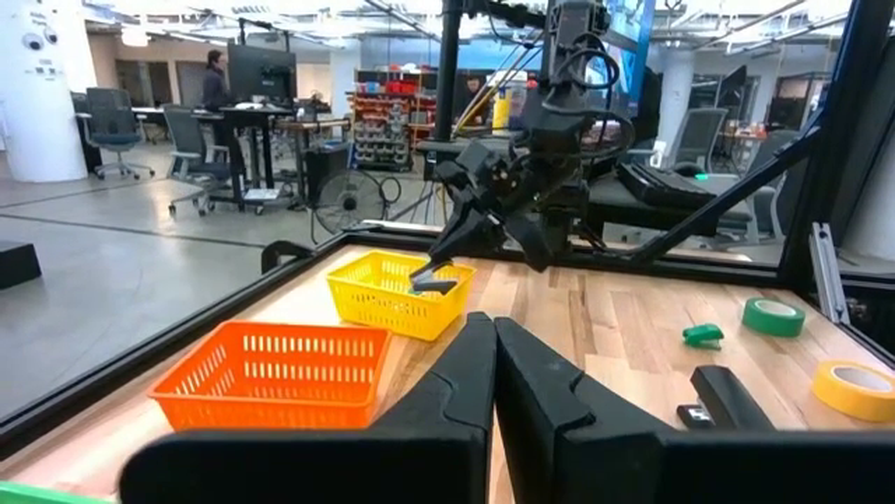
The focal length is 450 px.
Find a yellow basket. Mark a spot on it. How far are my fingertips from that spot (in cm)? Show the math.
Where the fingertips would meet: at (493, 336), depth ≈ 11.0 cm
Yellow basket: at (378, 303), depth ≈ 53.1 cm
Ahead = object depth - fingertip depth = 53.1 - 11.0 = 42.1 cm
Right of the fingertips ≈ -9.6 cm
Down from the fingertips ≈ 3.5 cm
Straight-line distance = sqrt(ahead^2 + right^2 + down^2) = sqrt(42.1^2 + (-9.6)^2 + 3.5^2) = 43.3 cm
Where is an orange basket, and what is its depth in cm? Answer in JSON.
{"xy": [271, 375], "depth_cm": 41.8}
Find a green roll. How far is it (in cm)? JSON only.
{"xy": [772, 317], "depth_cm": 58.4}
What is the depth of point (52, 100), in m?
3.766
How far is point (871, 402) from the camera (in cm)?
42.1
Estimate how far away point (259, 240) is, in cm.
304.7
